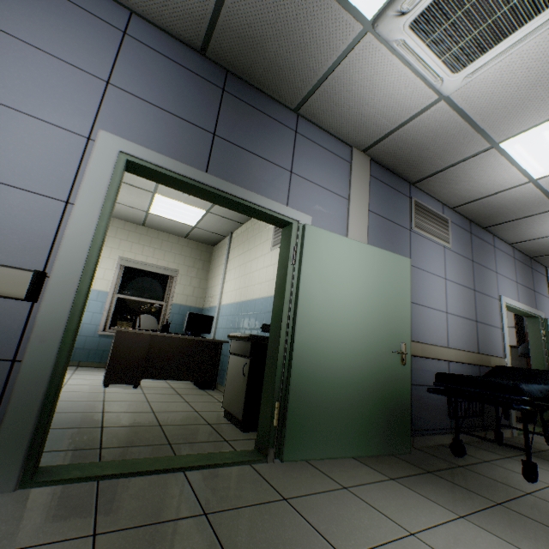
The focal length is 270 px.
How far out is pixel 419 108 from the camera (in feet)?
8.80

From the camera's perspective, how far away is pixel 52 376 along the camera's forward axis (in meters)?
1.59

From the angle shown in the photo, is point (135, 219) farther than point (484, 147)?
Yes

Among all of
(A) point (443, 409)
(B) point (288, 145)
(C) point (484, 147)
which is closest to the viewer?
(B) point (288, 145)

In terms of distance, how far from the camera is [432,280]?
3.78 meters

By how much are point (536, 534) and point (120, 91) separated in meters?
3.99

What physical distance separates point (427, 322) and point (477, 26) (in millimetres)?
2927

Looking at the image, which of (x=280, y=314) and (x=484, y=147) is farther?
(x=484, y=147)

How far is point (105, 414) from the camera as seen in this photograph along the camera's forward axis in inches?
111

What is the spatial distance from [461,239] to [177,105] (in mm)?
4396

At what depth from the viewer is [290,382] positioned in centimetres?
227

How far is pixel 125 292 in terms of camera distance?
21.1ft

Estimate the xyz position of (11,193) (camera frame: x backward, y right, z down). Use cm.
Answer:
(-163, -156, -48)

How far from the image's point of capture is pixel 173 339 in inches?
183

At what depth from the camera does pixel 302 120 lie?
2971 mm

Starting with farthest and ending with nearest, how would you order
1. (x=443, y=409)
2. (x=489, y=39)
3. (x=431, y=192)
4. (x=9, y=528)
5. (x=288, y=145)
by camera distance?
1. (x=431, y=192)
2. (x=443, y=409)
3. (x=288, y=145)
4. (x=489, y=39)
5. (x=9, y=528)

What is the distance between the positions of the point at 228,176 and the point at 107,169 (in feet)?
3.00

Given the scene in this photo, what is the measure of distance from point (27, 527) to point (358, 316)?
8.28 feet

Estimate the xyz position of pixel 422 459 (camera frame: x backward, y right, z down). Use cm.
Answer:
(-267, 144, 180)

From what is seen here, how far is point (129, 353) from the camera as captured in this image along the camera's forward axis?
4254 mm

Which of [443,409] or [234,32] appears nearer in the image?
[234,32]

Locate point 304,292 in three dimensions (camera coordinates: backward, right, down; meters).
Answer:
(-2.49, 0.28, 0.16)

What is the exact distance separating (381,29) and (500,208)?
136 inches
